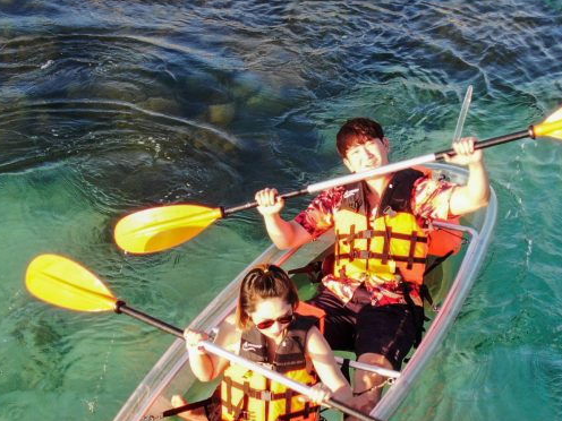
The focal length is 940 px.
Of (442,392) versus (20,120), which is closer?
(442,392)

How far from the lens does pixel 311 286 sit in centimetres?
575

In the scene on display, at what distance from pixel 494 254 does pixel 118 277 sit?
2457 mm

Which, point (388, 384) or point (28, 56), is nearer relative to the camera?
point (388, 384)

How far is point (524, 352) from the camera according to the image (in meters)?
5.43

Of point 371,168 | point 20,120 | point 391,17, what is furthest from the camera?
point 391,17

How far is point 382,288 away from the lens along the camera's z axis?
508cm

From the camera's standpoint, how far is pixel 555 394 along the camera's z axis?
518 cm

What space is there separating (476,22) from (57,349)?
5799 mm

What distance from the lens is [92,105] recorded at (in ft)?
25.4

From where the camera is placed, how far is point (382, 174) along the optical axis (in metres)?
4.97

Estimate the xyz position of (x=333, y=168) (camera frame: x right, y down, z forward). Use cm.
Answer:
(40, -32, 716)

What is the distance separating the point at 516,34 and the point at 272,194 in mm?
5152

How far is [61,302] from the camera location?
16.2 ft

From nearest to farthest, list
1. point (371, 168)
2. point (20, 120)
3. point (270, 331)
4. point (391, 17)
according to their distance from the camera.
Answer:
point (270, 331) < point (371, 168) < point (20, 120) < point (391, 17)

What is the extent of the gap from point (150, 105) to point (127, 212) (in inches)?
60.4

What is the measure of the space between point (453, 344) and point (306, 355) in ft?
4.76

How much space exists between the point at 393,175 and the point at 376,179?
93 mm

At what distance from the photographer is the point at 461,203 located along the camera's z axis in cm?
492

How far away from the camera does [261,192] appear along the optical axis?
484cm

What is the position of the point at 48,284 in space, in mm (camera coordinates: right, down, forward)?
(-1241, 397, 4980)

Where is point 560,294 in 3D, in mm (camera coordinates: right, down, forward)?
(1755, 532, 5868)
